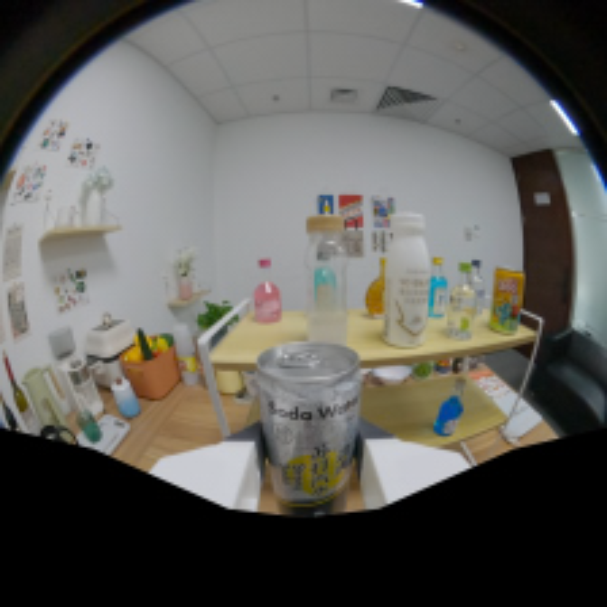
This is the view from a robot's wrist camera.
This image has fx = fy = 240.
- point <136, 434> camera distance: 45.1 cm
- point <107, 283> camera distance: 76.6 cm
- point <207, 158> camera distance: 167.8 cm
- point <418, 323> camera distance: 23.7 cm
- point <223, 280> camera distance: 210.2 cm
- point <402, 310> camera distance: 23.7 cm
